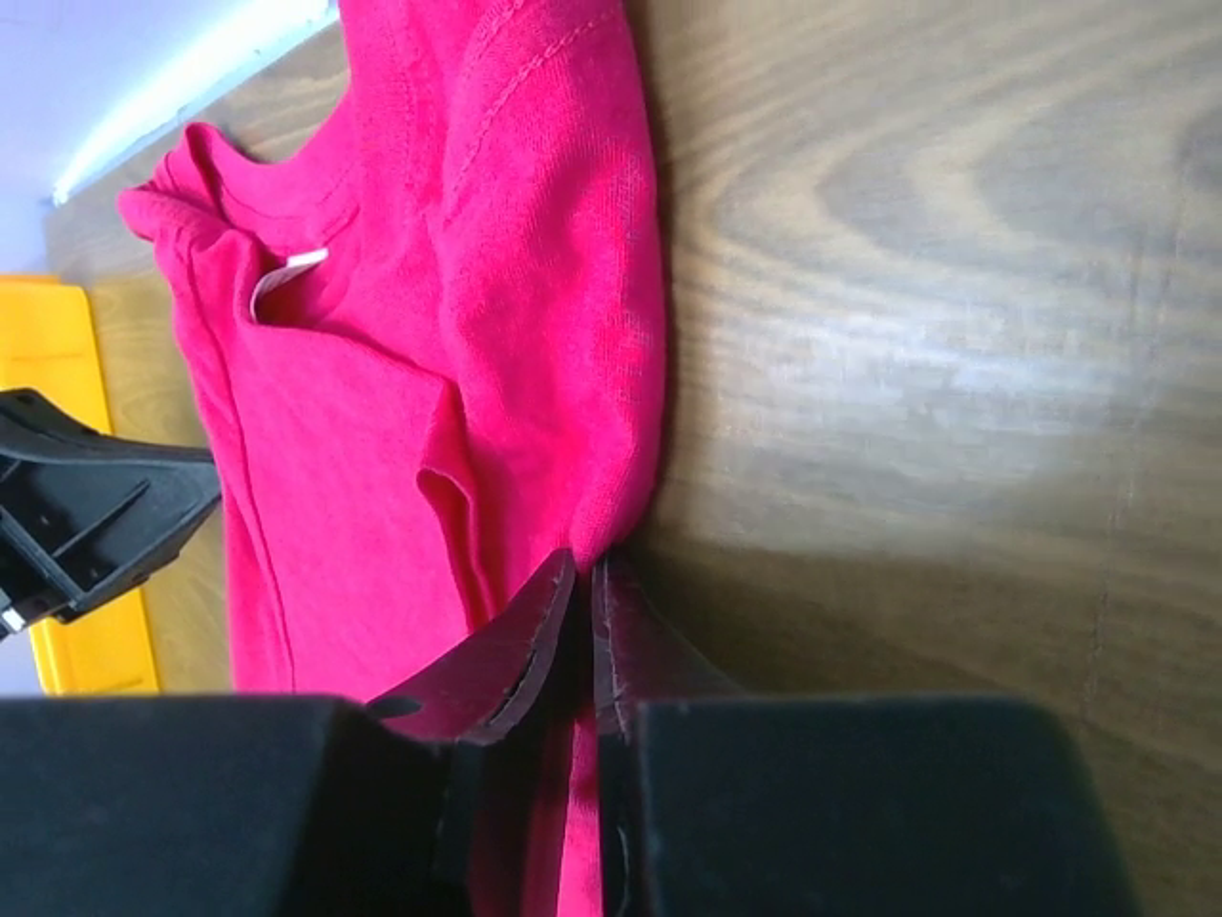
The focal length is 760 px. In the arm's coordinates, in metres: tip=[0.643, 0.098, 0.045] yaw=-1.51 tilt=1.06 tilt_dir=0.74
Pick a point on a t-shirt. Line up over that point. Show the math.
T-shirt: pixel (422, 319)
Going straight down, the gripper lands at: (609, 556)
Offset right in the image ≈ -0.050 m
Offset up in the image ≈ 0.049 m
Image right, in the arm's axes = (cos(yaw), sin(yaw)) = (cos(-1.51), sin(-1.51)) = (0.061, -0.998)
Image up, in the arm's axes = (-sin(yaw), cos(yaw)) = (0.998, 0.061)
Move = offset right × image right + offset up × image up = -0.050 × (0.061, -0.998) + 0.049 × (0.998, 0.061) = (0.046, 0.053) m
Target = tip + move = (0.643, 0.098) + (0.046, 0.053) = (0.689, 0.151) m
Distance to move = √(0.046² + 0.053²) = 0.070 m
Lined up before the move (within 0.02 m)? 0.070 ≥ 0.02, so no
